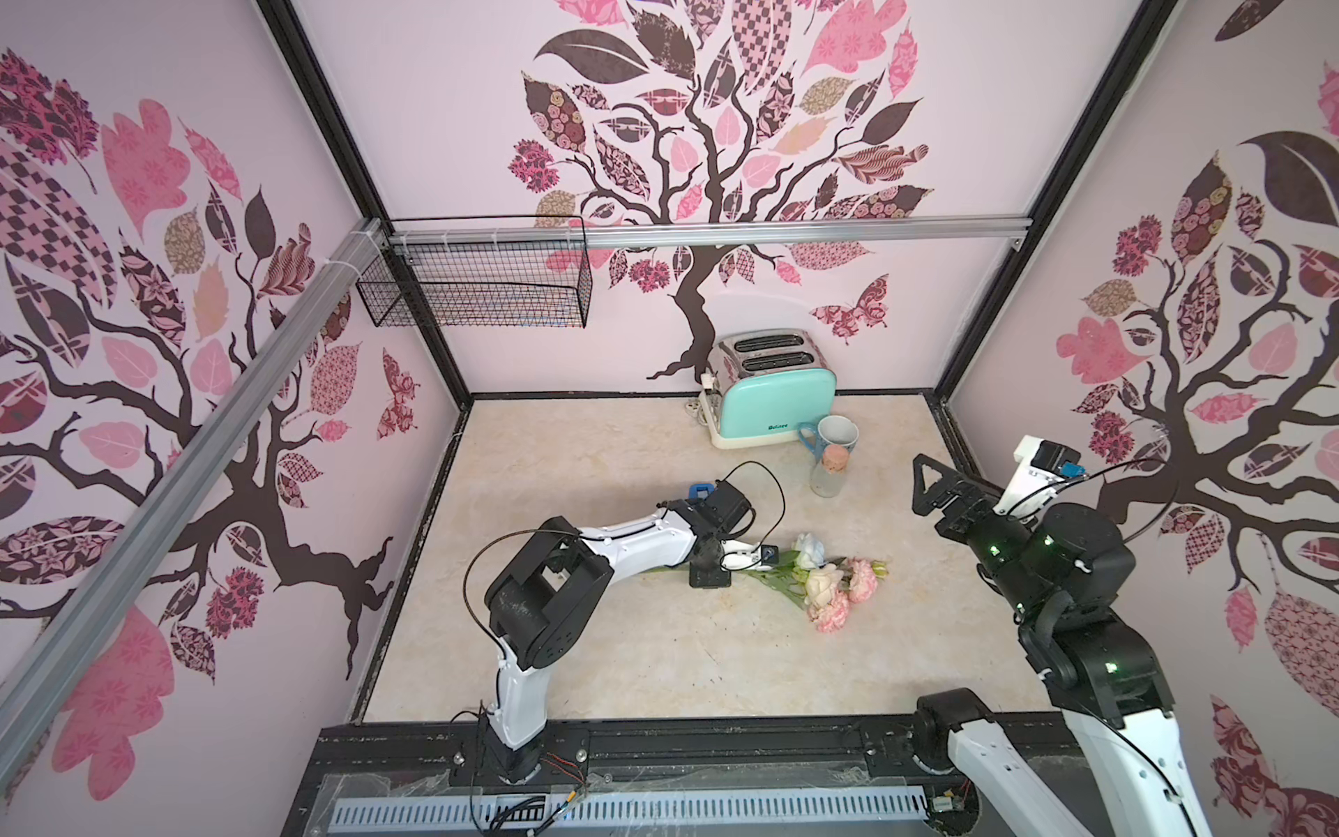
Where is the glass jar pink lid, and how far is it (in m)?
(826, 480), 1.036 m
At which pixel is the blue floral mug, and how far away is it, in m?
(833, 428), 1.048 m
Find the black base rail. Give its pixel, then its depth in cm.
(622, 757), 76.4 cm
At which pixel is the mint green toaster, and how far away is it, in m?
(759, 386), 1.006 m
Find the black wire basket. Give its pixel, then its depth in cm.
(517, 284), 80.6 cm
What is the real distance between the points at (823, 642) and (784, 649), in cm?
6.9
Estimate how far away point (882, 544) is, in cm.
97.8
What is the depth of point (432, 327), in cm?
107.4
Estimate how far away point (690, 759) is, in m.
0.762
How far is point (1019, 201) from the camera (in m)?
0.931
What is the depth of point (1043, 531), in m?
0.450
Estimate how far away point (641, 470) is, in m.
1.099
